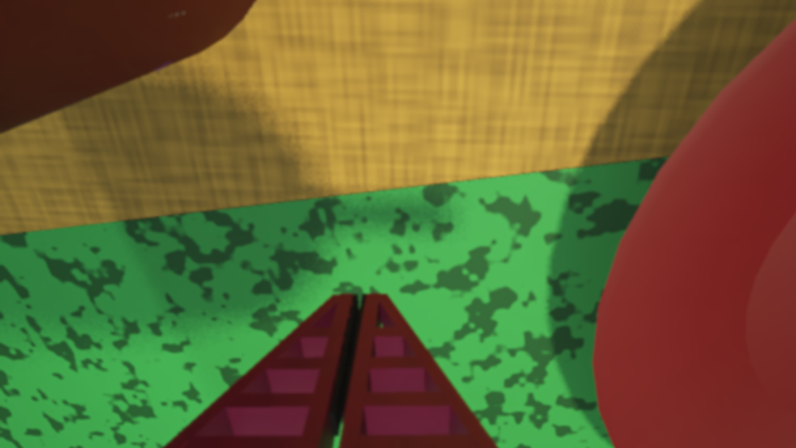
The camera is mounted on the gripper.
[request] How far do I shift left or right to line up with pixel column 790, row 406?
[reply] 123 mm right
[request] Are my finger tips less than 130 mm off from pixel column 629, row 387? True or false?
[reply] True
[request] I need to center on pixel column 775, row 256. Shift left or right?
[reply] Right
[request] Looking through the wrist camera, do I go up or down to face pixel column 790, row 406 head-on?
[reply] Down
